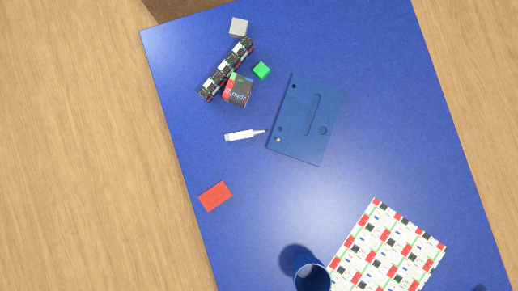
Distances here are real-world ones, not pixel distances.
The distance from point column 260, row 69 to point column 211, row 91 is 0.13 m.
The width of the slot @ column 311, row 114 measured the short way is 0.02 m.
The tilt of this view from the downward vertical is 3°.
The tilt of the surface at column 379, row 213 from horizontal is 0°.
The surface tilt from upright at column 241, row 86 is 90°.
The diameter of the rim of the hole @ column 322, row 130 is 0.02 m.
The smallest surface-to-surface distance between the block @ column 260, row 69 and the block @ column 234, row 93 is 0.02 m.
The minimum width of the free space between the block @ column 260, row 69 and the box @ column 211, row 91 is 0.03 m.
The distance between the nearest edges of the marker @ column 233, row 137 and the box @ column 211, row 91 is 0.08 m.
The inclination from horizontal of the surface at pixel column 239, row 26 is 0°.
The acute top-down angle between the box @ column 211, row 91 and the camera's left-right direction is 51°.
